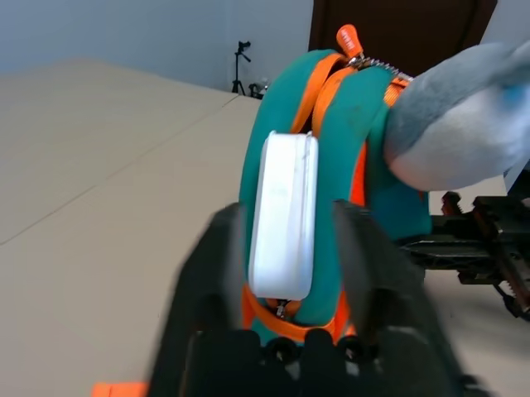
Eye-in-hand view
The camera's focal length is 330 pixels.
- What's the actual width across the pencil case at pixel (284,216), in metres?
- Maybe 0.027 m.
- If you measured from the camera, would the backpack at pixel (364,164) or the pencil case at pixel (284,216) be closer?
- The pencil case is nearer.
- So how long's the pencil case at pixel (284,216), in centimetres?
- I'd say 8.7 cm.
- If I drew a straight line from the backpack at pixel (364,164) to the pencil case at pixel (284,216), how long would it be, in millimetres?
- 77 mm or so.
